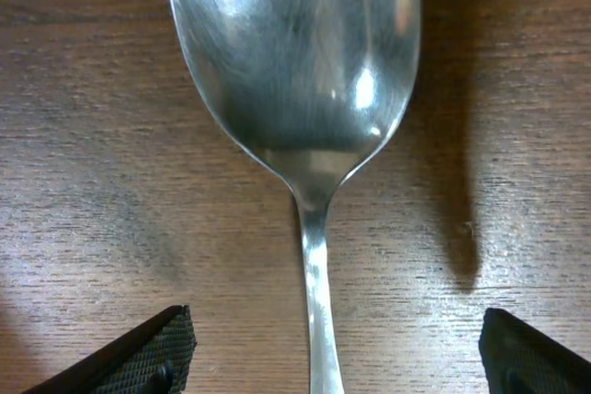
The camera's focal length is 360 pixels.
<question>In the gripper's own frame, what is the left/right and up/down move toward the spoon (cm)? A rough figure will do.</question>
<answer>Left 1 cm; up 7 cm</answer>
